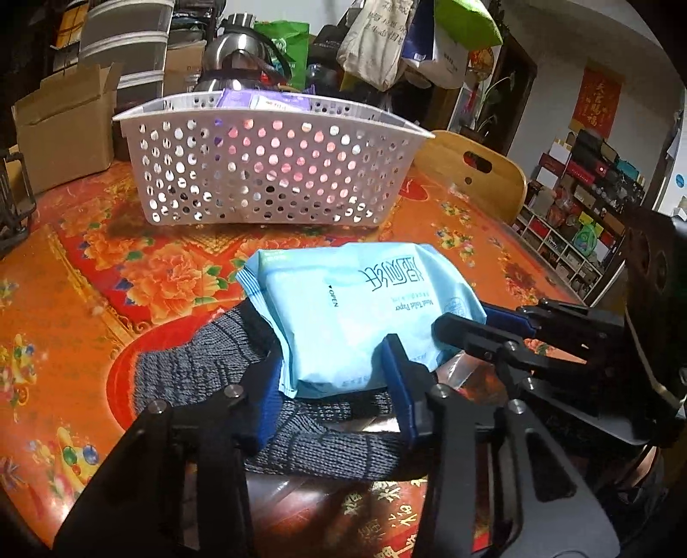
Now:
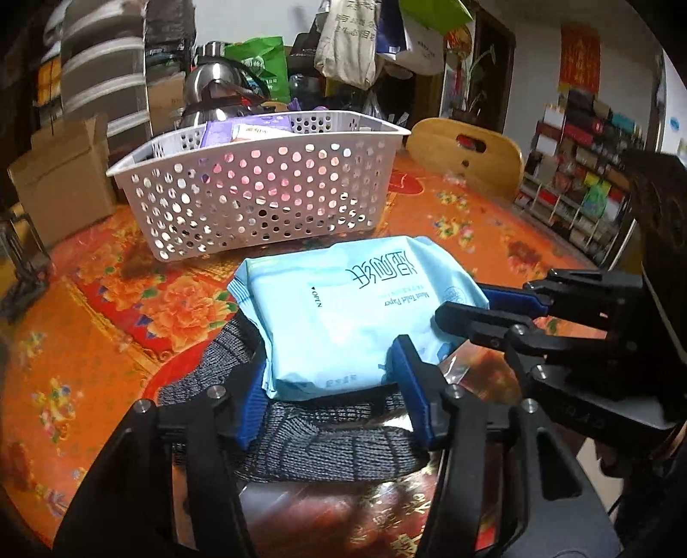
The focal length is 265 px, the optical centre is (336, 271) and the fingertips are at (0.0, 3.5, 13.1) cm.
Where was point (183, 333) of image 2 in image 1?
[166, 305]
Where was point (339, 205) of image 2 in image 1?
[350, 196]
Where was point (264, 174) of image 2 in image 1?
[281, 149]
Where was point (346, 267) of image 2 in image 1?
[359, 268]
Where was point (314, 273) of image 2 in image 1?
[330, 271]
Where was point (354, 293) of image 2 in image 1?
[367, 295]
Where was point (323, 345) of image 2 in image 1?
[340, 346]
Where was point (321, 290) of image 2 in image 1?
[337, 290]
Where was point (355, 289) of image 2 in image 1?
[368, 291]
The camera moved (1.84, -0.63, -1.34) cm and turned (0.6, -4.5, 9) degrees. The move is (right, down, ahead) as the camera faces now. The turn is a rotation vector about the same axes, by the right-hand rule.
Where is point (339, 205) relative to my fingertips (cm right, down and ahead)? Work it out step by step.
In image 1: (350, 196)
Lens distortion: small
Without the rotation = (350, 196) rotated by (-0.6, 4.5, -9) degrees = (359, 196)
Disparity in x = 359 - 339 = 20 px
Pixels from centre = 359 - 336 = 23 px
Depth = (focal length × move right - pixels from centre × move ahead) / disparity = (265 × 1.84 - 23 × (-1.34)) / 20 = (487.6 - (-30.82)) / 20 = 518.42 / 20 = 25.9 cm
Right of the camera = (x - centre x) × depth / focal length = (339 - 336) × 25.9 / 265 = 0.3 cm
Down from the camera = (y - centre y) × depth / focal length = (205 - 271) × 25.9 / 265 = -6.5 cm
Offset = (right, down, depth) - fingertips = (0.3, -6.5, 25.9) - (0.0, 3.5, 13.1) = (0.3, -10.0, 12.8) cm
Between the fingers? no
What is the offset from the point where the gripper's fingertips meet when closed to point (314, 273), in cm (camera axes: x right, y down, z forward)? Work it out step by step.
In image 1: (330, 271)
Lens distortion: small
Without the rotation = (330, 271) rotated by (-0.6, 4.5, -9) degrees = (351, 273)
Disparity in x = 351 - 314 = 37 px
Pixels from centre = 351 - 336 = 15 px
Depth = (focal length × move right - pixels from centre × move ahead) / disparity = (265 × 1.84 - 15 × (-1.34)) / 37 = (487.6 - (-20.1)) / 37 = 507.7 / 37 = 13.7 cm
Right of the camera = (x - centre x) × depth / focal length = (314 - 336) × 13.7 / 265 = -1.1 cm
Down from the camera = (y - centre y) × depth / focal length = (273 - 271) × 13.7 / 265 = 0.1 cm
Offset = (right, down, depth) - fingertips = (-1.1, 0.1, 13.7) - (0.0, 3.5, 13.1) = (-1.1, -3.4, 0.6) cm
Between the fingers? no
